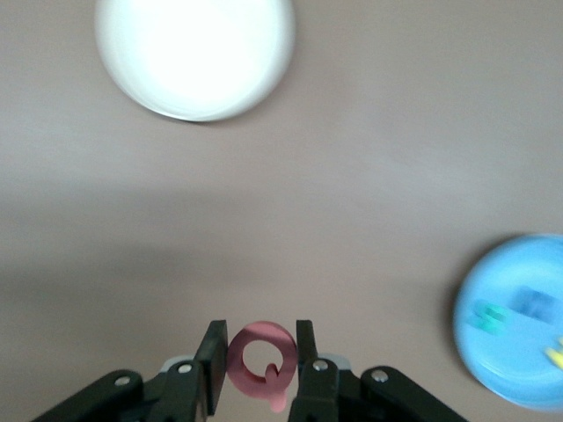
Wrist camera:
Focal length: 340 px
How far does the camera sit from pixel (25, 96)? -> 39.5 cm
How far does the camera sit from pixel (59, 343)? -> 41.4 cm
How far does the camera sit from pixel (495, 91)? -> 38.8 cm
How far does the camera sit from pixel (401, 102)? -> 39.0 cm
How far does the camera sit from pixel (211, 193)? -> 40.0 cm
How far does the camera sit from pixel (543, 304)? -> 39.5 cm
